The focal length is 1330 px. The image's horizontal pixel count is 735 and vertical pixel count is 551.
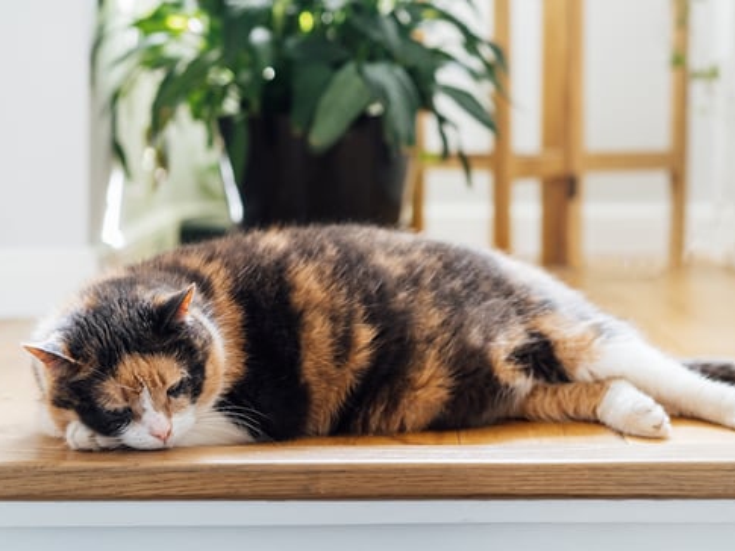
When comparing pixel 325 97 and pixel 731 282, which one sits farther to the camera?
pixel 731 282

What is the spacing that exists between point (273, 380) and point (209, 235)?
5.85 feet

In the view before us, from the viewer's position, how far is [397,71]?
2.79 m

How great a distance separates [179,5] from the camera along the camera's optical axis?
9.66 feet

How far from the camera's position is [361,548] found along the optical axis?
5.02ft

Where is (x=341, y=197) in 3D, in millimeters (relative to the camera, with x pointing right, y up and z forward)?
(-57, 173, 2961)

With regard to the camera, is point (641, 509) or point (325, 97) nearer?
point (641, 509)

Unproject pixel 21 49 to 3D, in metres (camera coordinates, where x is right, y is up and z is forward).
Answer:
(-0.70, 0.46, 2.70)

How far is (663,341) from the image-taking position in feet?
7.94

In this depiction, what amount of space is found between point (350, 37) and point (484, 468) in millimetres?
1592

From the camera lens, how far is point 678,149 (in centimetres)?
368

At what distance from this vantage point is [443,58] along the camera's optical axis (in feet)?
9.61

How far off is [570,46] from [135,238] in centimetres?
128

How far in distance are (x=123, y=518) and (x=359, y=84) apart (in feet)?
4.60

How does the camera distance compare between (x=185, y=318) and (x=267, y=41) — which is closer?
(x=185, y=318)

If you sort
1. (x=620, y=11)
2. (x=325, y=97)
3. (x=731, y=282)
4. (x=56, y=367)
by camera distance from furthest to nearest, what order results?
(x=620, y=11), (x=731, y=282), (x=325, y=97), (x=56, y=367)

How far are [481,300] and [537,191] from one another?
2.55m

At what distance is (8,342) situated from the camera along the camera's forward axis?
2.42 metres

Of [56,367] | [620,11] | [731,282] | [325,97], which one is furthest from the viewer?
[620,11]

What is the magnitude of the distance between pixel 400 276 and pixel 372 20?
122 cm

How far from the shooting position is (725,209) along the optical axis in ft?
12.9

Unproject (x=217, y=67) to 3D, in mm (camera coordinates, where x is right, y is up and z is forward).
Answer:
(-316, 440, 2821)

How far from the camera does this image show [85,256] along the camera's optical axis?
9.05 ft
